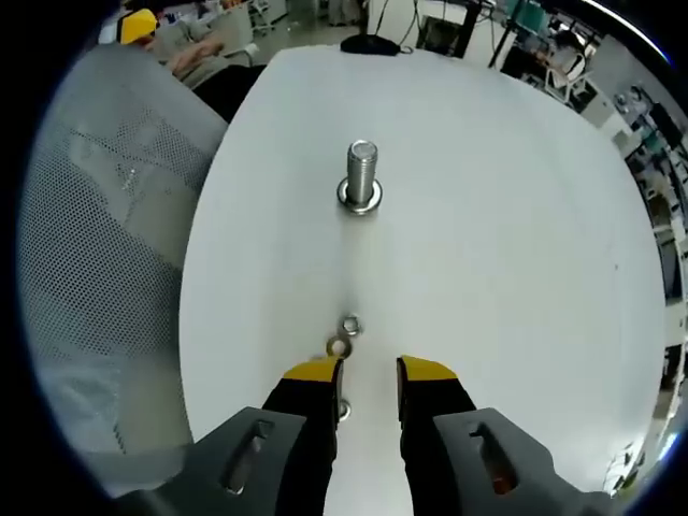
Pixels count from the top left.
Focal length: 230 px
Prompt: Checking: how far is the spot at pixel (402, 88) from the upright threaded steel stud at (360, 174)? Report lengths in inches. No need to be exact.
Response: Best guess: 9 in.

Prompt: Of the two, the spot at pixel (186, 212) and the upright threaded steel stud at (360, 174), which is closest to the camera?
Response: Looks like the upright threaded steel stud at (360, 174).

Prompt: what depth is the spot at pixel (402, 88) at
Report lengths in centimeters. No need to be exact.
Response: Looks like 26 cm.

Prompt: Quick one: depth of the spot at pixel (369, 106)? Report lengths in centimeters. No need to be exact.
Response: It's 24 cm away.

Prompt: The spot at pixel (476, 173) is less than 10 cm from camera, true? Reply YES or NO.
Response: NO

